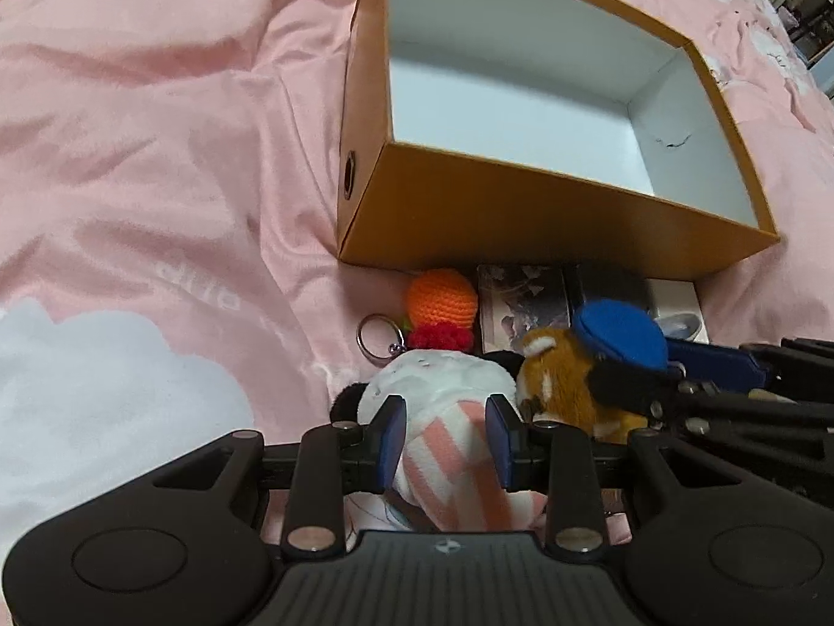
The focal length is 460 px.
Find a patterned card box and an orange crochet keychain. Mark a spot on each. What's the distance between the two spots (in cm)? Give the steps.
Patterned card box: pixel (521, 305), depth ≈ 26.6 cm
Orange crochet keychain: pixel (442, 305), depth ≈ 24.7 cm
Offset across the image ≈ 4.7 cm
Depth offset = 26.6 − 24.7 = 1.9 cm
Straight-line distance = √(offset across the image² + depth offset²) = √(4.7² + 1.9²) = 5.1 cm
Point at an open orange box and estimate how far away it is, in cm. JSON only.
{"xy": [542, 231], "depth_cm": 23.7}
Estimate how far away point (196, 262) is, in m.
0.172
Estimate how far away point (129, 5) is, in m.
0.194
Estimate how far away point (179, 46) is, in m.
0.211
